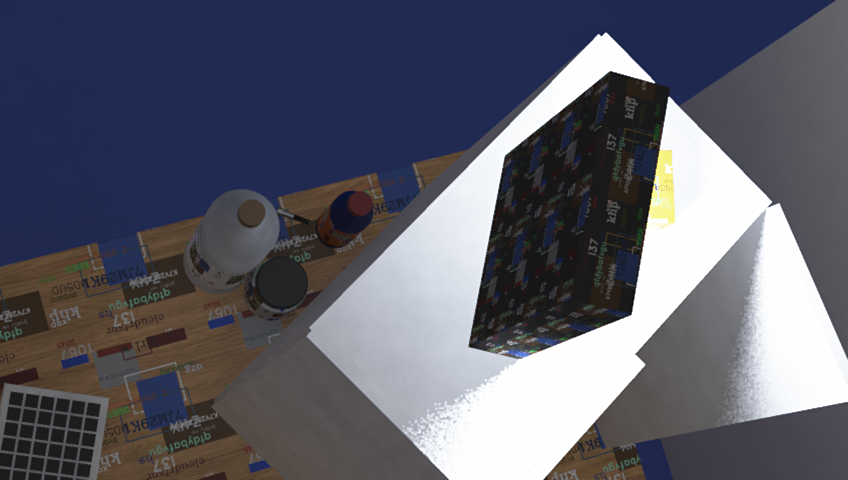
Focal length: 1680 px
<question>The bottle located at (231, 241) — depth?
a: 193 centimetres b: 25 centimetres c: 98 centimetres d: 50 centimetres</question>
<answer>a</answer>
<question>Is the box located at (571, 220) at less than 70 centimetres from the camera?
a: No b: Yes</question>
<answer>a</answer>
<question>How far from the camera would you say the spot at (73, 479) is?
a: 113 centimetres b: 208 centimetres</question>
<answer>b</answer>
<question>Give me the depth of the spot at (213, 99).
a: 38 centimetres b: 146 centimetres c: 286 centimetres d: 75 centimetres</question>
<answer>c</answer>
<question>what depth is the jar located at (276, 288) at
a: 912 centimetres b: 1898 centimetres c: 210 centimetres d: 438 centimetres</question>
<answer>c</answer>
